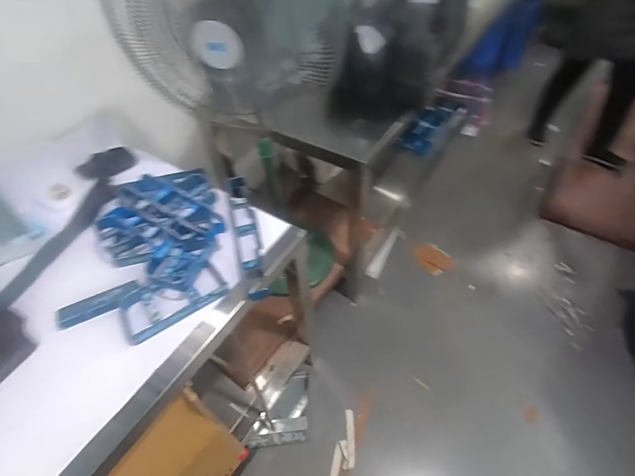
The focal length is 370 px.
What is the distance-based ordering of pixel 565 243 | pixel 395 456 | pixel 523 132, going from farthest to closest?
pixel 523 132
pixel 565 243
pixel 395 456

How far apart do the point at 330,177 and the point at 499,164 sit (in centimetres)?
92.5

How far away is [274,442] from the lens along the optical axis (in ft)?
4.20

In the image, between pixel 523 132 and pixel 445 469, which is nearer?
pixel 445 469

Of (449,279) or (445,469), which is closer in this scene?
(445,469)

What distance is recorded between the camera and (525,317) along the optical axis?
1.59 metres

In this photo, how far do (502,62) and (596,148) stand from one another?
665 mm

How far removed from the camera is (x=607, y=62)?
1.61m

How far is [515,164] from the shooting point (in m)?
1.93

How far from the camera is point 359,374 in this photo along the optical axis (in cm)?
147.5

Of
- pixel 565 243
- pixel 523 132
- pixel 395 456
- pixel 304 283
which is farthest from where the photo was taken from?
pixel 523 132

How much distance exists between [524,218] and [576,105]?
2.036 ft

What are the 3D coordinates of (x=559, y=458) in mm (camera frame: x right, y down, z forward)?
(905, 825, 1395)

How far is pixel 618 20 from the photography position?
4.812 ft

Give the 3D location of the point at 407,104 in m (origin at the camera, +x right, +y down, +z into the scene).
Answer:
(0.279, -0.416, 1.153)

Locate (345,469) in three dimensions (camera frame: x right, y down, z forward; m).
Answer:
(0.095, 0.799, 1.271)

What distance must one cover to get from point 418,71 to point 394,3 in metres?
0.40

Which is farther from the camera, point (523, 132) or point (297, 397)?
point (523, 132)

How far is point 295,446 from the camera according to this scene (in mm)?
1270

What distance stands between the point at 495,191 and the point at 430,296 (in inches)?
27.64

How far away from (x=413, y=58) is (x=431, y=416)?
4.144 feet

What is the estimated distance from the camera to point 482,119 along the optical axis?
226.5 cm

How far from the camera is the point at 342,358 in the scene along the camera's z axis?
4.894 feet
